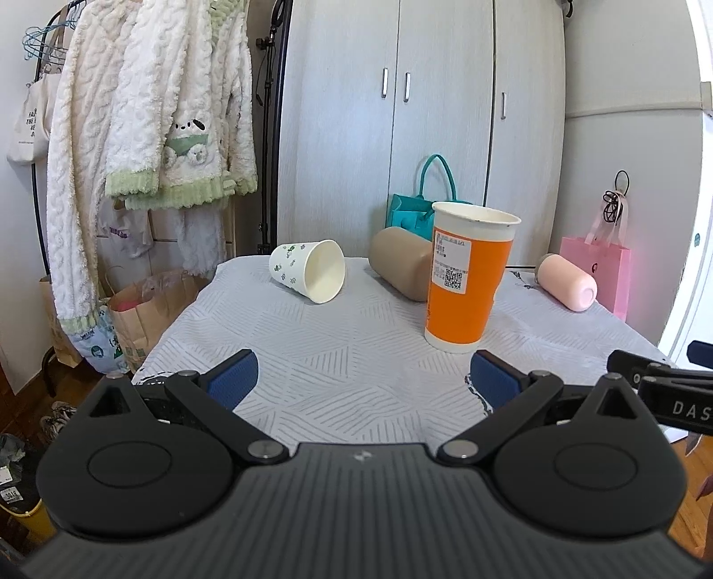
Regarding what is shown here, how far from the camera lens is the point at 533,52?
88.9 cm

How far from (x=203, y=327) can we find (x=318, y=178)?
0.750 meters

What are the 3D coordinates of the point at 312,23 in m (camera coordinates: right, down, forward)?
(-0.151, -0.765, 0.778)

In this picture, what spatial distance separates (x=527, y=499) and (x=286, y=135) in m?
1.007

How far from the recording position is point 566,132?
103.9 cm

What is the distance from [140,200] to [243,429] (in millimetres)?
704

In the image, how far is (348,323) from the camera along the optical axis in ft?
1.116

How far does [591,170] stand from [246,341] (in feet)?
3.942

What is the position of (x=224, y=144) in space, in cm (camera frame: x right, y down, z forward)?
(-37.1, -35.9, 79.3)

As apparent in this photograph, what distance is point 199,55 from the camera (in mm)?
539

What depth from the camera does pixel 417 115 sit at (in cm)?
93.5

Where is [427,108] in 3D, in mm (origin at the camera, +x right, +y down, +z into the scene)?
(203, -527, 931)

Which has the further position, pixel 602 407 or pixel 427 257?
pixel 427 257

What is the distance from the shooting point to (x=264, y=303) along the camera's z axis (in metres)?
0.362

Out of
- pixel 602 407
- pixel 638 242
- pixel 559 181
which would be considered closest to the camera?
pixel 602 407

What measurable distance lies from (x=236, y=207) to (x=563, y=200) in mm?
1225

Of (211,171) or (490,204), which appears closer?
(211,171)

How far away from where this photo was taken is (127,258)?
1075 millimetres

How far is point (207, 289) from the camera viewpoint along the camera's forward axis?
375 mm

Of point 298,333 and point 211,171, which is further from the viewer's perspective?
point 211,171

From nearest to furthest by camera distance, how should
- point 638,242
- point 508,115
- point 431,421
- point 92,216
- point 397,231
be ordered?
point 431,421
point 397,231
point 92,216
point 638,242
point 508,115

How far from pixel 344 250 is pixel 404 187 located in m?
0.275

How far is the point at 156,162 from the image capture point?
49.5cm
